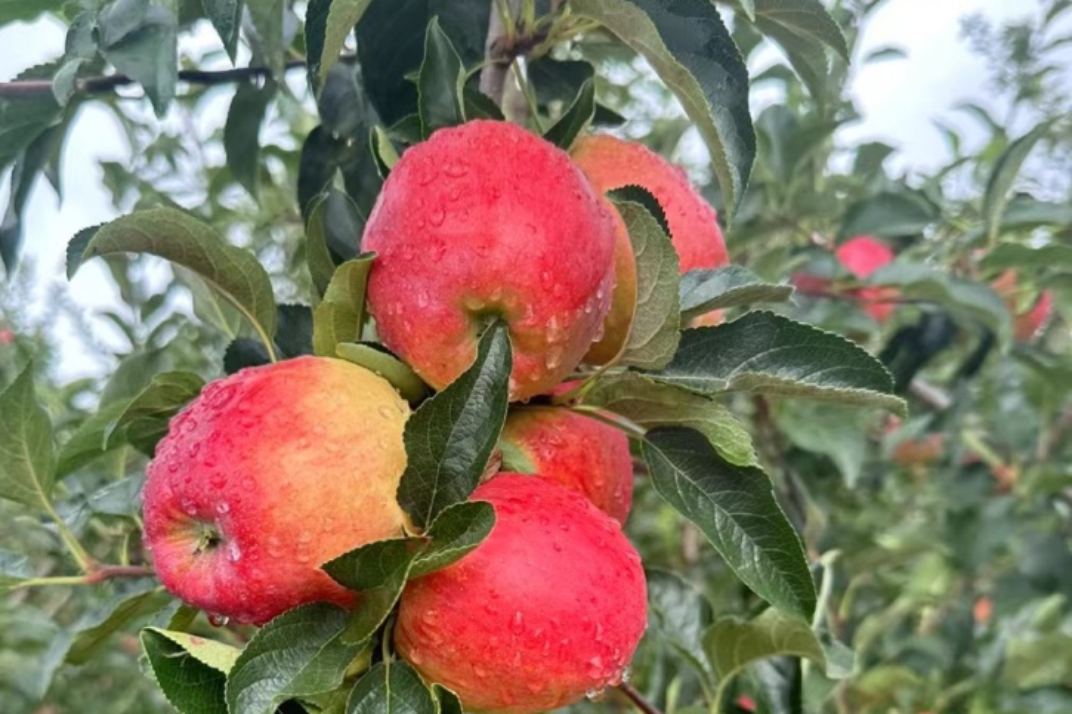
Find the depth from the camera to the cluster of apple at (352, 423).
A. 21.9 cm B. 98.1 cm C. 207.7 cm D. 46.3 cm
D
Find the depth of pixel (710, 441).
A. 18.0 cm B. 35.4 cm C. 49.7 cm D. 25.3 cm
C
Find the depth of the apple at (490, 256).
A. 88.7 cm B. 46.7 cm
B
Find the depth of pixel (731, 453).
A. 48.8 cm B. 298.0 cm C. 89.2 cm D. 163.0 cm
A
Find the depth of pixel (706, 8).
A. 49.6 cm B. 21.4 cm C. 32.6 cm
A
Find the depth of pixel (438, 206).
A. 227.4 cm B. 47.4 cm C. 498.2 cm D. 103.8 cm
B
